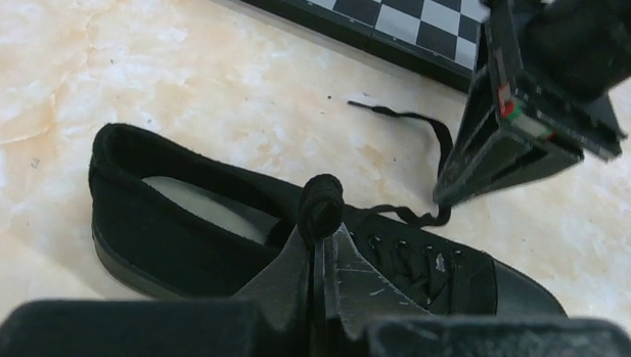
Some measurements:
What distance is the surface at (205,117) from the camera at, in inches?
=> Around 11.4 inches.
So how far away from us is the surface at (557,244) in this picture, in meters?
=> Around 0.313 meters.
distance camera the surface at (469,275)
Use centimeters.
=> Around 22.3 centimeters.
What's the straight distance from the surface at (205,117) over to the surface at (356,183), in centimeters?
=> Around 10.8 centimeters.
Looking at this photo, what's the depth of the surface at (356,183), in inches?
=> Around 11.6 inches.
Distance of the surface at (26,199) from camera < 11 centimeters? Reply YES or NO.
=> NO.
